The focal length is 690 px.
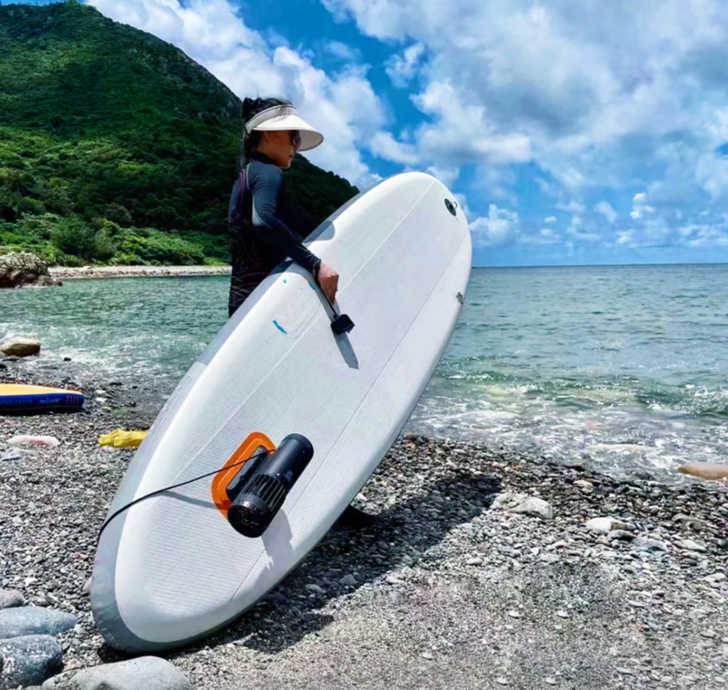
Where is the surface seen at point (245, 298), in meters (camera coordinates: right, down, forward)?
(-0.62, -0.25, 3.62)

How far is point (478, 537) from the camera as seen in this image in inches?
149

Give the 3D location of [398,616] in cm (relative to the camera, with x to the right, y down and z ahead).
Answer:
(15, 114, 289)

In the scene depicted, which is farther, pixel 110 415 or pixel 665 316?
pixel 665 316

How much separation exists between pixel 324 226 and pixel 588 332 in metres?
13.7

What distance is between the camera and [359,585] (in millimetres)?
3162

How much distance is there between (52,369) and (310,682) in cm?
943

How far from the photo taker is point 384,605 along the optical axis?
9.77 ft

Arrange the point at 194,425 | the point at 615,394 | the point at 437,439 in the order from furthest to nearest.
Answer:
the point at 615,394 > the point at 437,439 > the point at 194,425

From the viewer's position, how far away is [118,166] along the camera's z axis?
2598 inches

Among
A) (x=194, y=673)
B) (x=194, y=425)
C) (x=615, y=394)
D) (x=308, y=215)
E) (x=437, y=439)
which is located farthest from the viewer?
(x=615, y=394)

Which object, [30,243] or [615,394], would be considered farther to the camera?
[30,243]

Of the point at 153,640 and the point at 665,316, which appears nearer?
the point at 153,640

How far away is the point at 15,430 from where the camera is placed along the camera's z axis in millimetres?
5988

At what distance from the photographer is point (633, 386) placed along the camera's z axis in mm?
9375

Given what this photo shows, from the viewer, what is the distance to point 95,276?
40.9 m

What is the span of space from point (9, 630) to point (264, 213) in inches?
77.8

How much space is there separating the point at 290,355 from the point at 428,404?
5109 mm

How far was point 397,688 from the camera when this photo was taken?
237cm

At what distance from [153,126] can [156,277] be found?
41476mm

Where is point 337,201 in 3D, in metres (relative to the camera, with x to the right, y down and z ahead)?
(-2.73, -14.73, 70.19)

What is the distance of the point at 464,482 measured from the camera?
4887 millimetres

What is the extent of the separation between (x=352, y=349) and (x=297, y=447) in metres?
0.88
